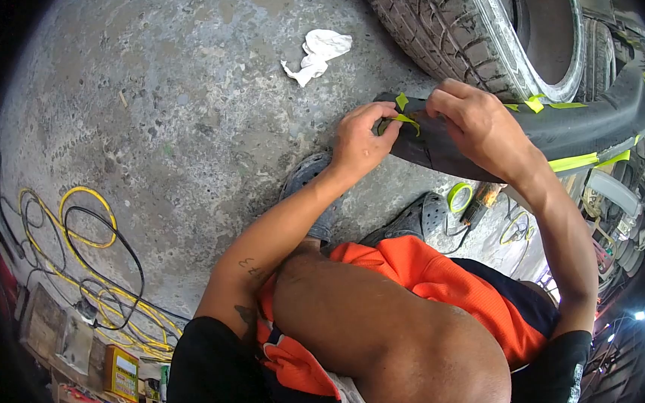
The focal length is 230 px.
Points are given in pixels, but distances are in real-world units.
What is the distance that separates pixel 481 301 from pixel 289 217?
278mm

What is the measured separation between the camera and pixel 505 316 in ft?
0.613

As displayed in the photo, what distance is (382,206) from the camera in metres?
0.527

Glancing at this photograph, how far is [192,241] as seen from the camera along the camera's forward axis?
0.431 meters

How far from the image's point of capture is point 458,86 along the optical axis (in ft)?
0.603

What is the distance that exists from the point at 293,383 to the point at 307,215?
0.229m

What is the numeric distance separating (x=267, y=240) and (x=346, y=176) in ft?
0.457

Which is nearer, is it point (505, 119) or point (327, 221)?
point (505, 119)

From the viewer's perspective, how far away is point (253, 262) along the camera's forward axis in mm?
285

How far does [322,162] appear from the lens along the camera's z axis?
0.378 m

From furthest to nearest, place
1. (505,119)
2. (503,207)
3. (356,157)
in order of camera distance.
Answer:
(503,207) > (356,157) > (505,119)

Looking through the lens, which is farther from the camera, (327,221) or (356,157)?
(327,221)

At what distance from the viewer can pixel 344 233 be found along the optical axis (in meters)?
0.538

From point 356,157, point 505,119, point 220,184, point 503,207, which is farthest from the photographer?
point 503,207

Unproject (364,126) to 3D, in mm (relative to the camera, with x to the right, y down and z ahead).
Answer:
(55, -101, 295)

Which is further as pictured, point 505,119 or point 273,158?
point 273,158

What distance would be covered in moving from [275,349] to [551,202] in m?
0.300

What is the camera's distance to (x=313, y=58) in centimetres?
31.0

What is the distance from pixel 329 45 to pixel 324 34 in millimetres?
23

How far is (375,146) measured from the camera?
31.1 cm

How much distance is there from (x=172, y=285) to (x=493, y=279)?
0.671 metres

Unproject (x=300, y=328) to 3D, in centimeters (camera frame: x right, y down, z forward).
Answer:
(-1.8, 9.5, 15.4)

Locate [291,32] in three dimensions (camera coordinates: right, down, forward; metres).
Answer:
(-0.055, -0.269, 0.292)
